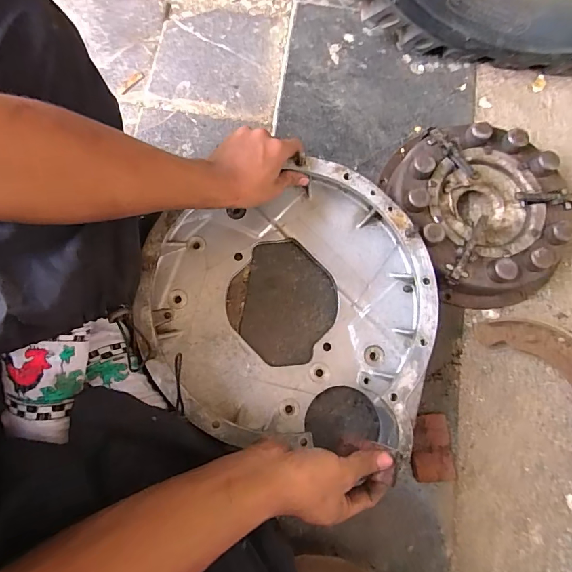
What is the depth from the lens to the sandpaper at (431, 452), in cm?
49.3
